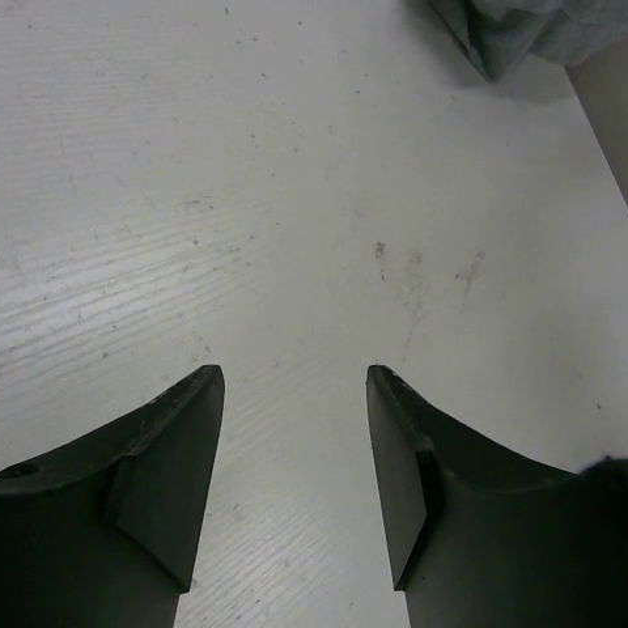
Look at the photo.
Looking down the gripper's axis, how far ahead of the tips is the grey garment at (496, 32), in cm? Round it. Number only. 35
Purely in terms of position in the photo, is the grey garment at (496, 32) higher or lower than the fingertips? higher
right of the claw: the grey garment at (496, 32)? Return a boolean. true
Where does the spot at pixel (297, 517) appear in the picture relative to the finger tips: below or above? below
